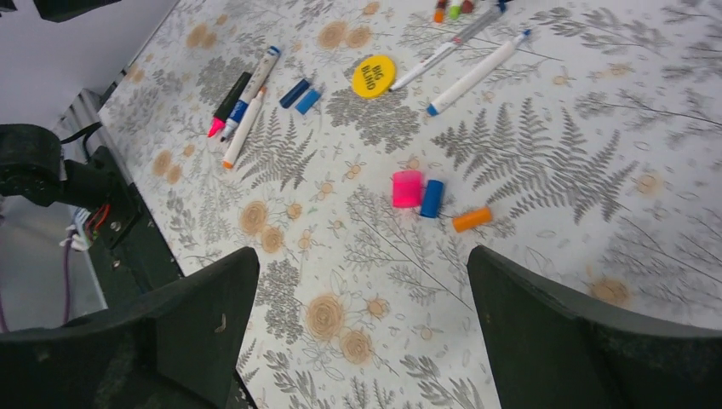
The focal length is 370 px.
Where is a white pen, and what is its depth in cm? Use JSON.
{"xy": [500, 55], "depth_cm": 32.3}
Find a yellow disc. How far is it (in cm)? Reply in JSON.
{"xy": [375, 74], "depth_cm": 38.9}
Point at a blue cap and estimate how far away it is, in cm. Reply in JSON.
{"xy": [434, 187], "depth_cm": 31.4}
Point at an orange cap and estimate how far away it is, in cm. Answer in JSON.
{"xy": [474, 217], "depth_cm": 29.5}
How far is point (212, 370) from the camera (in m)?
0.10
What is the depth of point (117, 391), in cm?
6.6
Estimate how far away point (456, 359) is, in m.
0.28
